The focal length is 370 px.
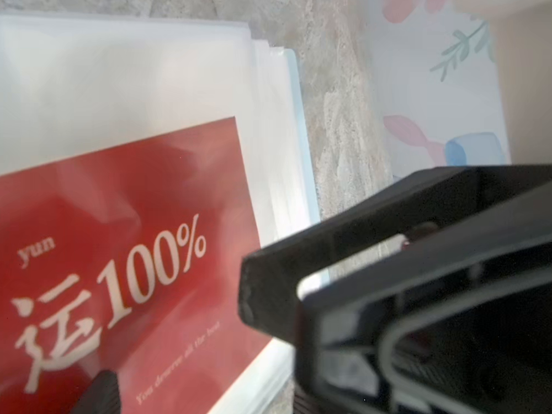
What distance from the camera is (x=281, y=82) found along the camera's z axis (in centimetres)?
20.5

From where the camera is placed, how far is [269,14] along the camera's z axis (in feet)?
0.67

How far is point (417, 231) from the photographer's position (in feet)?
0.38

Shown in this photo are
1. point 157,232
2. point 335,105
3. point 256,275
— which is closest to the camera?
point 256,275

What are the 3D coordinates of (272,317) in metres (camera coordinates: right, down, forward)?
(-0.002, 0.025, 0.094)

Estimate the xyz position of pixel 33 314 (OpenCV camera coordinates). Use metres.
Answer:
(-0.054, 0.023, 0.076)

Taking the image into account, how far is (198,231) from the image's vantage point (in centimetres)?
13.0

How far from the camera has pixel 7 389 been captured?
0.07 meters

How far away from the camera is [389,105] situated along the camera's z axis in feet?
1.43

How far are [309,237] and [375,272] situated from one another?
0.090ft

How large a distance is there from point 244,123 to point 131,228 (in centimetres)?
7.5

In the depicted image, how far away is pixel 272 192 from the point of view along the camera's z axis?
0.607ft

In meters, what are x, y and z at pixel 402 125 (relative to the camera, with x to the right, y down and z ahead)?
(0.136, -0.088, 0.442)

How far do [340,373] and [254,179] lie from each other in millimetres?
109

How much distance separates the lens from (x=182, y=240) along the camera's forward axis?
123 mm

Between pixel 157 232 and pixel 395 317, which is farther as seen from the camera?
pixel 157 232

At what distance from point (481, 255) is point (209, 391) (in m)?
0.10

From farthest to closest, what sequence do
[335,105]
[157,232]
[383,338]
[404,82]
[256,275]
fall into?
[404,82] > [335,105] > [157,232] > [256,275] > [383,338]

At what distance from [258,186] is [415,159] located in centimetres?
32.8

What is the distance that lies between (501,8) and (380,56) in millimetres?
327

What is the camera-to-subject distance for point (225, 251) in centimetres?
14.6

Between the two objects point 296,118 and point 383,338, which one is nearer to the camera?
point 383,338
